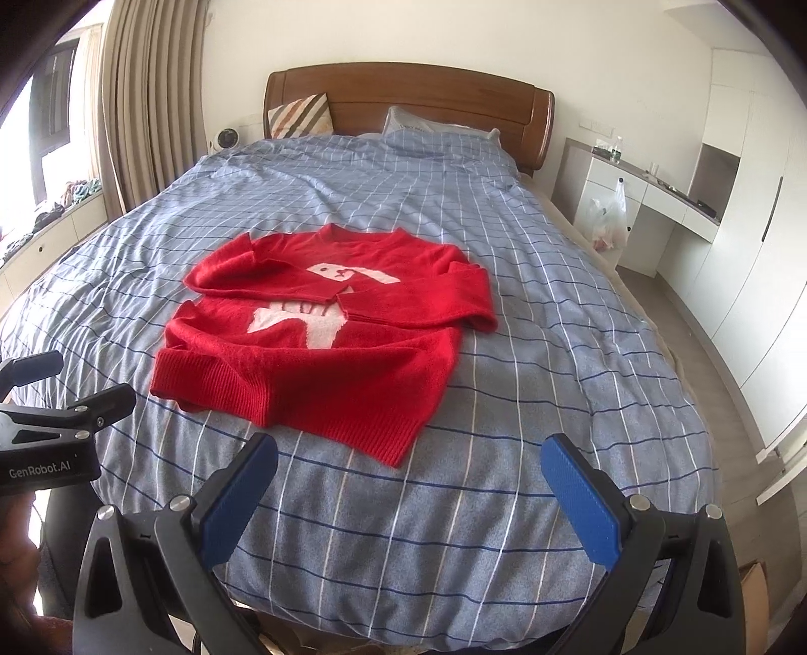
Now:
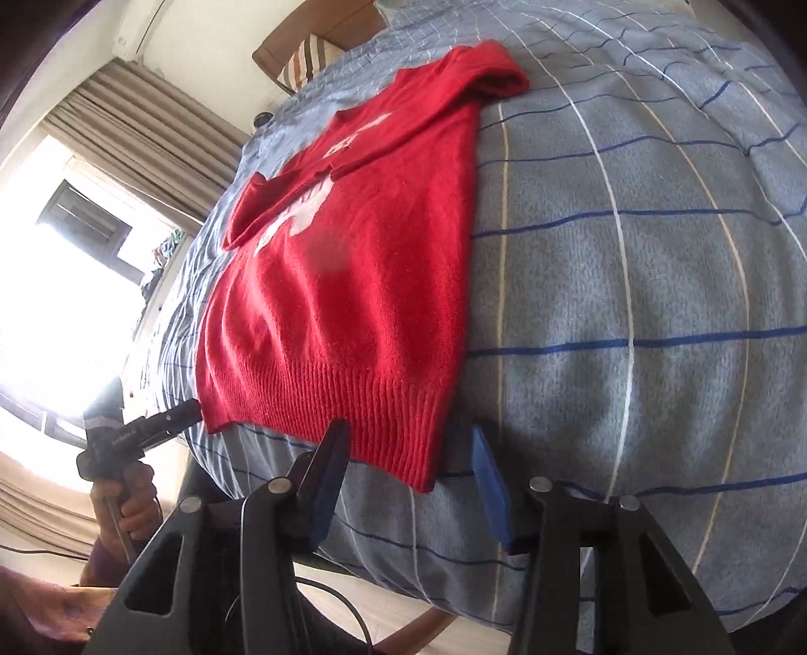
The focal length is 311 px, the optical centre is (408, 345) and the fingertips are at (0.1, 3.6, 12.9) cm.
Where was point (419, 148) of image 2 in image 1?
[418, 342]
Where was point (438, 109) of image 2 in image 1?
[439, 320]
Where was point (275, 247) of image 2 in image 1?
[282, 345]
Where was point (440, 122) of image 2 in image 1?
[436, 329]
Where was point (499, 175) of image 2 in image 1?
[471, 398]
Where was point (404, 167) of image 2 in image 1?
[405, 349]
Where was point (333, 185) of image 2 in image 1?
[344, 323]
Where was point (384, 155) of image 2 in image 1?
[390, 326]
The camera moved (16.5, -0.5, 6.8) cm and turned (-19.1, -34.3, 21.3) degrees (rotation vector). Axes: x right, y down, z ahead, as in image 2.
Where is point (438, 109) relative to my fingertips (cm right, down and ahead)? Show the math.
Match in image 1: (439, 320)
Lens distortion: noticeable, but triangulation still works here
With the camera's turn undone = (439, 320) rotated by (19.1, 34.3, -21.3) degrees = (640, 123)
Disparity in x = 640 - 438 = 202 px
Pixels from centre = 640 - 408 = 232 px
Depth = (focal length × move right - pixels from centre × move ahead) / disparity = (311 × 16.5 - 232 × 6.8) / 202 = (5131.5 - 1577.6) / 202 = 3553.9 / 202 = 17.6 cm
Right of the camera ≈ 2.1 cm
Down from the camera ≈ -17.1 cm
From the fingertips = (right, down, depth) - fingertips = (2.1, -17.1, 17.6) - (0.1, 3.6, 12.9) = (2.0, -20.7, 4.7) cm
Between the fingers? no
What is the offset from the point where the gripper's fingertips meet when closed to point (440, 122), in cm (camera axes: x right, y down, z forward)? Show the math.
Match in image 1: (436, 329)
Lens distortion: noticeable, but triangulation still works here
With the camera's turn undone = (436, 329) rotated by (19.1, 34.3, -21.3) degrees = (638, 139)
Disparity in x = 638 - 440 = 198 px
Pixels from centre = 638 - 408 = 230 px
Depth = (focal length × move right - pixels from centre × move ahead) / disparity = (311 × 16.5 - 230 × 6.8) / 198 = (5131.5 - 1564) / 198 = 3567.5 / 198 = 18.0 cm
Right of the camera ≈ 2.3 cm
Down from the camera ≈ -16.1 cm
From the fingertips = (right, down, depth) - fingertips = (2.3, -16.1, 18.0) - (0.1, 3.6, 12.9) = (2.2, -19.7, 5.1) cm
Between the fingers? no
